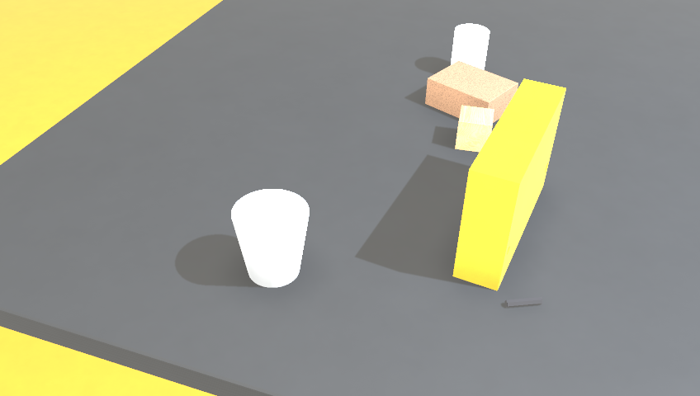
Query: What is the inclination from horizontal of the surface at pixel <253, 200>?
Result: Around 81°.
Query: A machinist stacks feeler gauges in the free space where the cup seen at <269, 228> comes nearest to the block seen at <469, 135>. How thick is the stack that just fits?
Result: Around 28 cm.
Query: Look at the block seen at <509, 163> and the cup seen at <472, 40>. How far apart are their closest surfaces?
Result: Around 24 cm.
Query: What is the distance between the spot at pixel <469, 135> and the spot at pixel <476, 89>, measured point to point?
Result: Around 9 cm.
